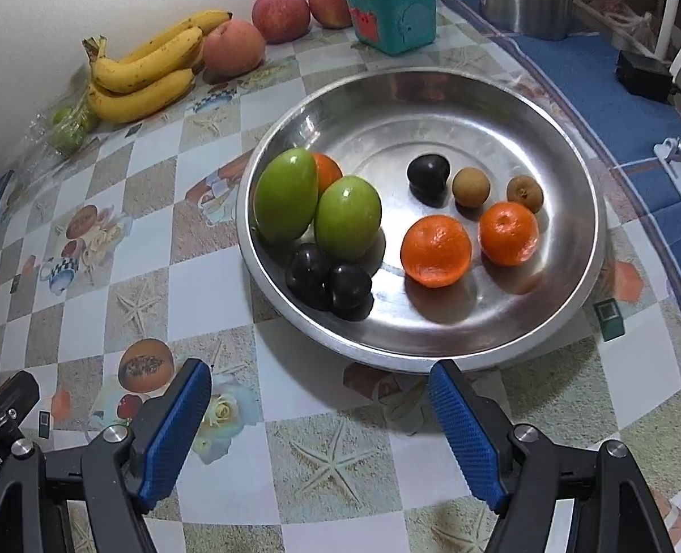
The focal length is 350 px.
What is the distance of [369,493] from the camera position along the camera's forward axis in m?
0.156

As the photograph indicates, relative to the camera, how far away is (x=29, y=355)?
0.770 ft

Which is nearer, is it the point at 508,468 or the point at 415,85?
the point at 508,468

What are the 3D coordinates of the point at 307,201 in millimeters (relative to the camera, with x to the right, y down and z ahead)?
(-18, -42, 188)

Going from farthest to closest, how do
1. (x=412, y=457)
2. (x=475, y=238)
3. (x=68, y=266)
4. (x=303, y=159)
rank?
(x=68, y=266)
(x=475, y=238)
(x=303, y=159)
(x=412, y=457)

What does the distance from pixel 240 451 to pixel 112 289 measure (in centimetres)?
17.5

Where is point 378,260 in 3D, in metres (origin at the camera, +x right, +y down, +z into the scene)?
(0.024, -0.010, 0.213)

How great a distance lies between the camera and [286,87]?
30.9 cm

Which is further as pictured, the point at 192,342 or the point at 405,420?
the point at 192,342

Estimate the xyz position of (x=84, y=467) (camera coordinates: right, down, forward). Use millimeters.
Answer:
(-57, 44, 54)

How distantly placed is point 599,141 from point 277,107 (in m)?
0.297

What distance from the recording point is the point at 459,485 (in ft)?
0.490

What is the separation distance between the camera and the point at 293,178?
0.594ft

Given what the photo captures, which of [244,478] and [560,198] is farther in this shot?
[560,198]

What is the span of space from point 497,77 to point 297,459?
353 mm

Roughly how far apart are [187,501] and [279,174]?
0.668 ft

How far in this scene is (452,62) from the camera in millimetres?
289

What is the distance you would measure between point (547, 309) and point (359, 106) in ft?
0.671

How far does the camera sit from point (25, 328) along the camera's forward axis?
0.251 m

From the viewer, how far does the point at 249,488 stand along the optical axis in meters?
0.166

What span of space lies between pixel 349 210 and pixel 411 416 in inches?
4.58

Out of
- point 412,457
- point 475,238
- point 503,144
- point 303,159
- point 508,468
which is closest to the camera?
point 508,468

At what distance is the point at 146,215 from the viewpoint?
0.272 m
